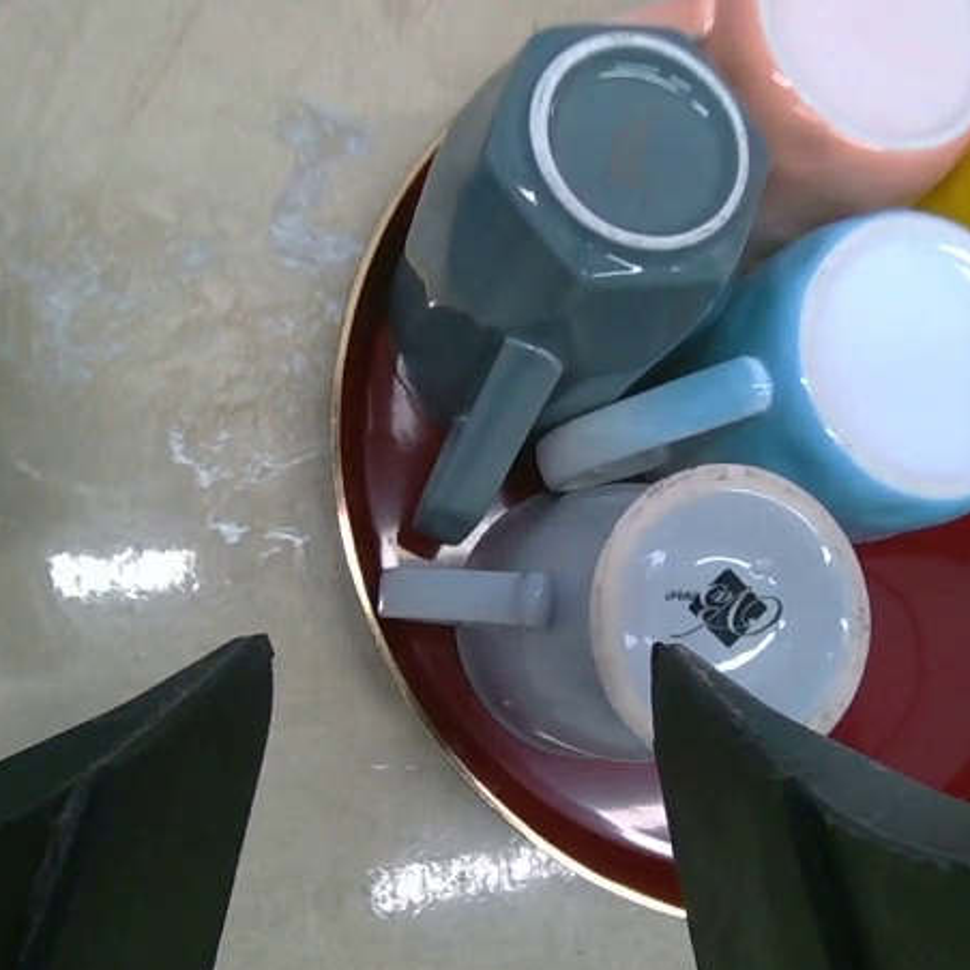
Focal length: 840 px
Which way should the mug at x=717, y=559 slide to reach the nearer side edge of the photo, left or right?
right

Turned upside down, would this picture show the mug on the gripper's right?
no

